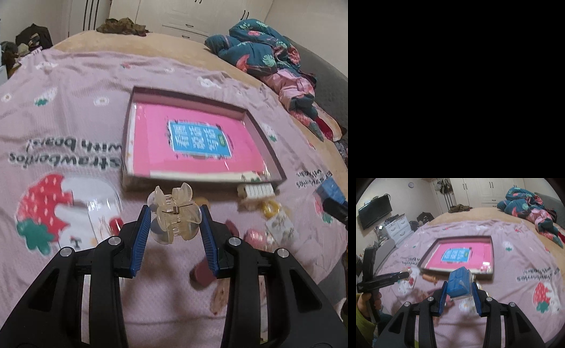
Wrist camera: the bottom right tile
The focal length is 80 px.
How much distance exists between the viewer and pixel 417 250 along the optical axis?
466mm

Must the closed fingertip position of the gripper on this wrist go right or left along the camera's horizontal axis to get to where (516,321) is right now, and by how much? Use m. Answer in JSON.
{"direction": "right", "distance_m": 0.046}

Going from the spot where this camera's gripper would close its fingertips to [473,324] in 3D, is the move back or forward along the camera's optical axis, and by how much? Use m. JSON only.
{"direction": "forward", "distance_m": 0.027}

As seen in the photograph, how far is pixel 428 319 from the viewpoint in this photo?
1.87 inches

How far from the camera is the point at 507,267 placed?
0.840 feet

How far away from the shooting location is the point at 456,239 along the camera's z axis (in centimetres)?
43.0

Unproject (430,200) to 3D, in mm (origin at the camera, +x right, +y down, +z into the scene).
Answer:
(-1119, -2454, 2236)

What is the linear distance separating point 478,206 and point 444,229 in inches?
86.43

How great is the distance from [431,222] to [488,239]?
0.968m

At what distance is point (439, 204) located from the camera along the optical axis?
8.656 ft

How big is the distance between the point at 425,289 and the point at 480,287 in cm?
19.5

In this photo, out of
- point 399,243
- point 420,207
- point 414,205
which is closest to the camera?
point 399,243

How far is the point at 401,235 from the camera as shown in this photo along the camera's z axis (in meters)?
1.194

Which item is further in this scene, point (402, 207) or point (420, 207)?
point (420, 207)

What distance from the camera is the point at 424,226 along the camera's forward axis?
0.817 metres

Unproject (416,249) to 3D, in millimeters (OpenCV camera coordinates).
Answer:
(-286, -94, 474)

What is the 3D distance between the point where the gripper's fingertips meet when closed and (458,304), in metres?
0.115

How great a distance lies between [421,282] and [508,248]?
0.405 meters

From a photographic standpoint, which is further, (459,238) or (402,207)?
(402,207)

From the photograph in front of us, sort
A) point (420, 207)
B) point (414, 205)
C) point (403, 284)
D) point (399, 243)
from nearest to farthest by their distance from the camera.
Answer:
point (403, 284) → point (399, 243) → point (414, 205) → point (420, 207)

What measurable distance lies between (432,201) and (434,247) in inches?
126.30

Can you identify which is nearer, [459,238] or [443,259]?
[443,259]

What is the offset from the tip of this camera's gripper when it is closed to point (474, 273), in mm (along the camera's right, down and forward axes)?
(45, -7, 108)

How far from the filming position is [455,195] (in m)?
1.869

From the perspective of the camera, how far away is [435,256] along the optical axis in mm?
393

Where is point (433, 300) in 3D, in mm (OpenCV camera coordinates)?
(-26, 37, 71)

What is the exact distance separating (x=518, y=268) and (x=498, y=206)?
4.137 ft
